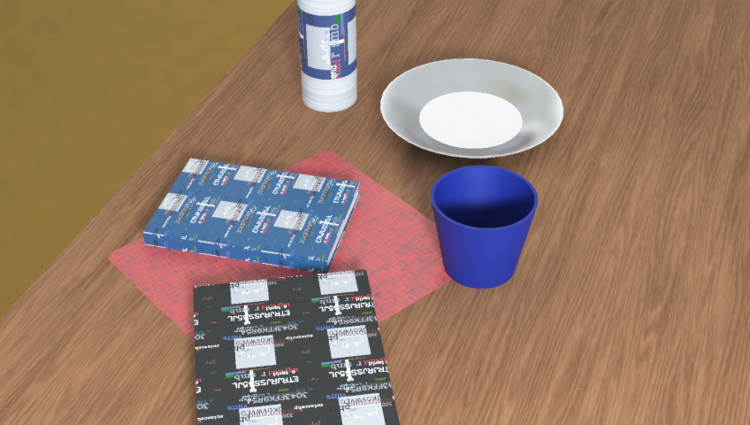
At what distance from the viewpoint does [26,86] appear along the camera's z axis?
116.17 inches

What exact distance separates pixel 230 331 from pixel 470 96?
0.436 m

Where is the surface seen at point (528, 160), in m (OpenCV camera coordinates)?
(0.154, -0.052, 1.136)

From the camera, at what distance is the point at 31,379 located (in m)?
0.903

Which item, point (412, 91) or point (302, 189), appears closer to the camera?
point (302, 189)

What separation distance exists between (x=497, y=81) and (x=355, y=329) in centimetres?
42.0

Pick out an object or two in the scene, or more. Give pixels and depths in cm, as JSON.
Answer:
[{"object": "plate", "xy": [471, 108], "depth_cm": 120.4}, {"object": "book", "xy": [255, 215], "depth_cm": 104.3}]

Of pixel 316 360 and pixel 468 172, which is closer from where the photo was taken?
pixel 316 360

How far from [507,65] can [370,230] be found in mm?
301

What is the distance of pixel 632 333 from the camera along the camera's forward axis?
0.941 meters

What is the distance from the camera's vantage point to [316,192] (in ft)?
3.511

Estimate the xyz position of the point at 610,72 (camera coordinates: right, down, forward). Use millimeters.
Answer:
(265, -158, 1269)

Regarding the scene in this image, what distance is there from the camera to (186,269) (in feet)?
3.302

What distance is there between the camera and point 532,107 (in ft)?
3.919

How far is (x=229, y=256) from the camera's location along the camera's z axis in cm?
101.7

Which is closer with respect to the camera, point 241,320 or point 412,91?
point 241,320

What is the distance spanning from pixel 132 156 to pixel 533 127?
1.707 meters

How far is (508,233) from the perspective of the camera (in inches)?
36.79
